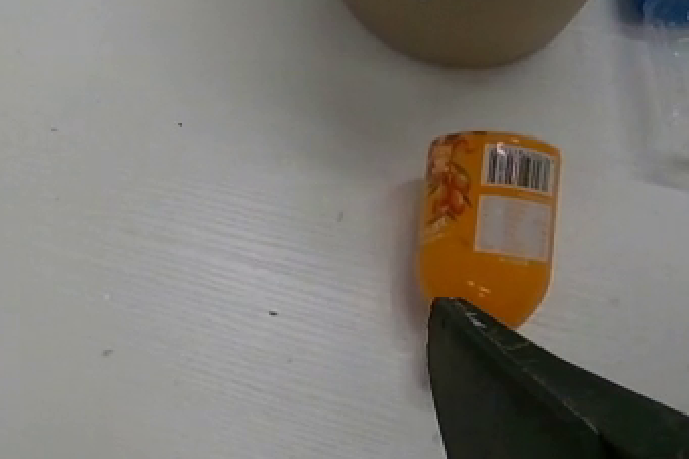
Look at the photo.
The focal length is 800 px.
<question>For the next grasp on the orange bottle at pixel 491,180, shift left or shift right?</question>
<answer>right</answer>
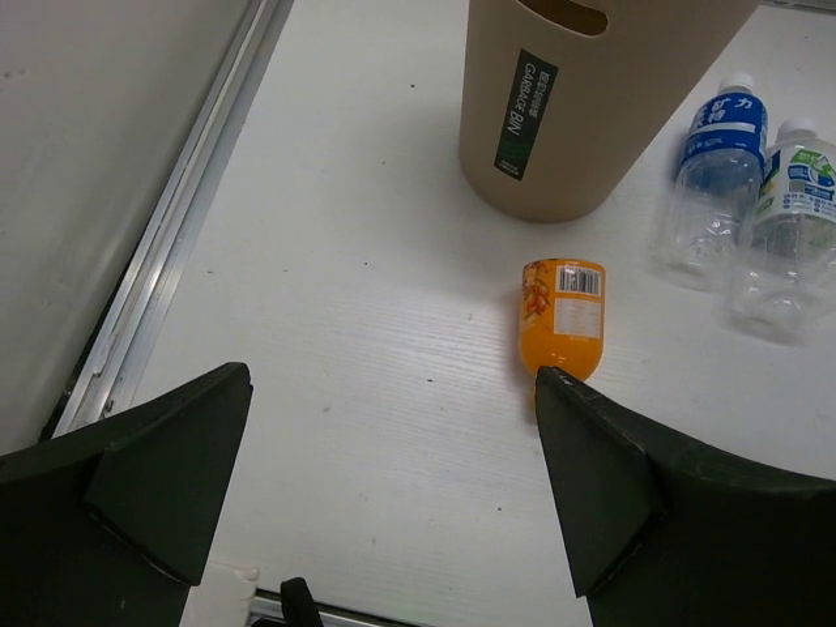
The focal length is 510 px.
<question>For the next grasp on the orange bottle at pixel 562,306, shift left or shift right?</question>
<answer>right</answer>
